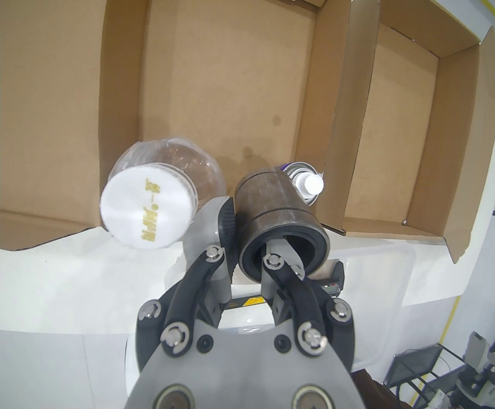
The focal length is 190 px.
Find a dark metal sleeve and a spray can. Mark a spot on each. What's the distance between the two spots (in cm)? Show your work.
Dark metal sleeve: pixel (276, 217), depth: about 10.7 cm
Spray can: pixel (305, 182), depth: about 15.0 cm
Difference in the image plane: about 4.1 cm
Depth difference = 15.0 - 10.7 = 4.3 cm
Total distance = sqrt(difference in the image plane^2 + depth difference^2) = sqrt(4.1^2 + 4.3^2) = 5.9 cm
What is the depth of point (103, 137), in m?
0.152
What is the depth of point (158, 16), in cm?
18.7
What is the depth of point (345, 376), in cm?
5.1
